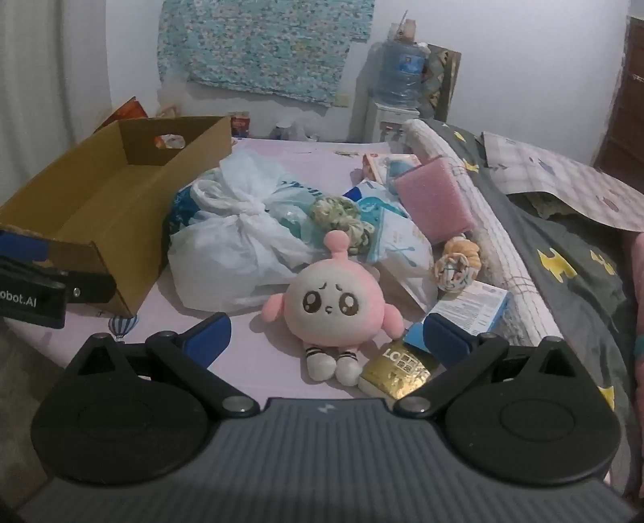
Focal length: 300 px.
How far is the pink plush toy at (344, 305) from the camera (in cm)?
32.2
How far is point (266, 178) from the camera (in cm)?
38.7
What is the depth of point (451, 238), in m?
0.404
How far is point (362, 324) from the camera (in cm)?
30.3
